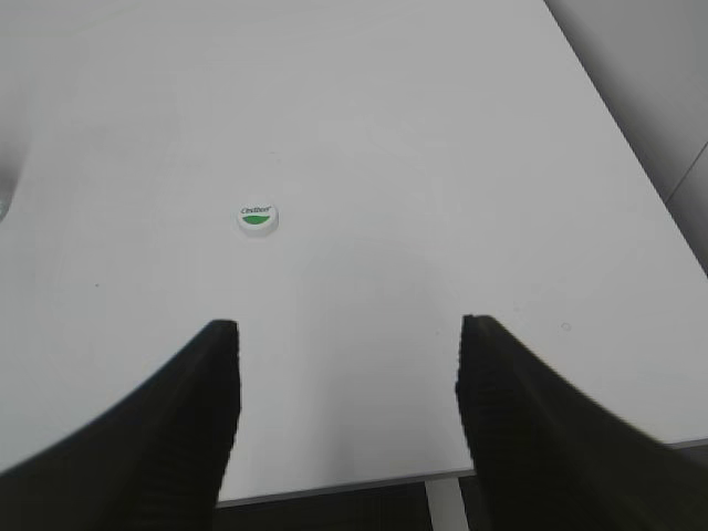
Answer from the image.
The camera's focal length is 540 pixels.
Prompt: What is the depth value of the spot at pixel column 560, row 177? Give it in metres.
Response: 0.467 meters

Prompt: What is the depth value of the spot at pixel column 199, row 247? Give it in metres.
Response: 0.424 meters

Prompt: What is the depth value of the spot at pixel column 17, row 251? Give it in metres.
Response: 0.421 meters

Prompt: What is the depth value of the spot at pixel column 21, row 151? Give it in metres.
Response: 0.484 meters

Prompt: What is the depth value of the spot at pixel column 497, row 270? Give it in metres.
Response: 0.412 meters

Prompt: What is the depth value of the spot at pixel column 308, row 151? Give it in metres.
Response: 0.486 meters

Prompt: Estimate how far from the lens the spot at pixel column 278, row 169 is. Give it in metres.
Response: 0.472 meters

